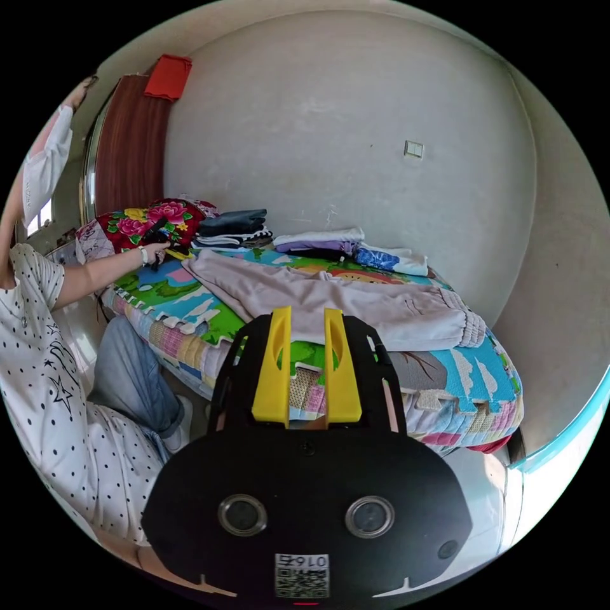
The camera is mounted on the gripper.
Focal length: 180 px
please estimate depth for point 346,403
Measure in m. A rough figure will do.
0.06m

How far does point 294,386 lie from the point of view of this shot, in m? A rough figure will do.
0.28m

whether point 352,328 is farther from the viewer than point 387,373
yes

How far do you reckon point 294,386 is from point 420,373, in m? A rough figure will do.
0.22m

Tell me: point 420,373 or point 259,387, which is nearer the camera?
point 259,387

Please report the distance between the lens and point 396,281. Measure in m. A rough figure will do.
0.65m

